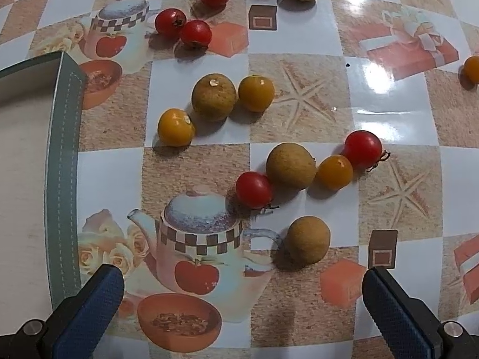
- how wide would u say the red tomato at pixel <252, 186> is
Use a full sentence.
- The real-world width of the red tomato at pixel <252, 186> is close to 17 millimetres.
- How far is the red fruit at pixel <169, 20> from me, looking through this camera? Use a full sentence.
- The distance between the lens and the red fruit at pixel <169, 20> is 157 millimetres.
- Find the depth of the red tomato at pixel <252, 186>. Use a full sentence.
- The red tomato at pixel <252, 186> sits 137 millimetres from the camera.
